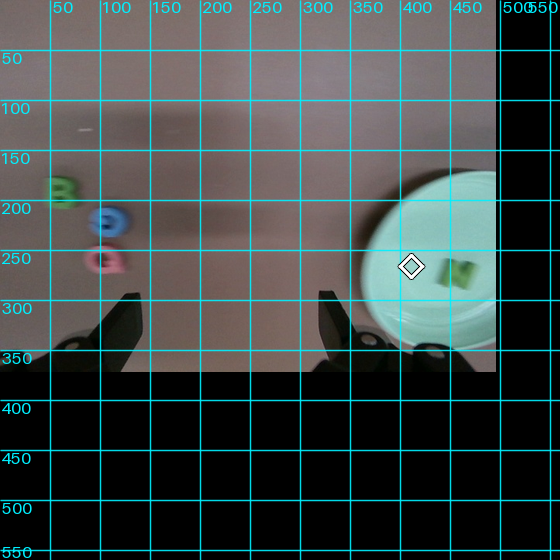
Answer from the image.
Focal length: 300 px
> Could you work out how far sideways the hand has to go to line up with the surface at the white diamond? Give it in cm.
Roughly 18.2 centimetres right for the surface at the white diamond.
